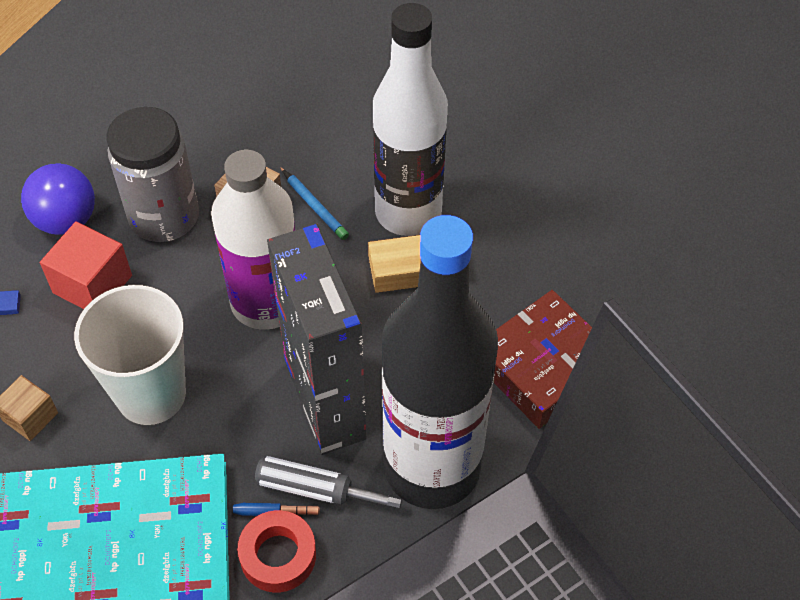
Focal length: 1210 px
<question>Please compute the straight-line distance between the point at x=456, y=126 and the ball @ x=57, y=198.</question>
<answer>369 mm</answer>
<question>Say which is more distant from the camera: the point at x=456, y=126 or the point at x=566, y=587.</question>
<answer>The point at x=456, y=126</answer>
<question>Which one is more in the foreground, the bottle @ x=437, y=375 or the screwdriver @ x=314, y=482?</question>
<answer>The bottle</answer>
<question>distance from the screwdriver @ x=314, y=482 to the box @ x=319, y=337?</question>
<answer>155 mm</answer>
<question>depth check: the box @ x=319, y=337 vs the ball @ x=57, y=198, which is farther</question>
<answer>The ball</answer>
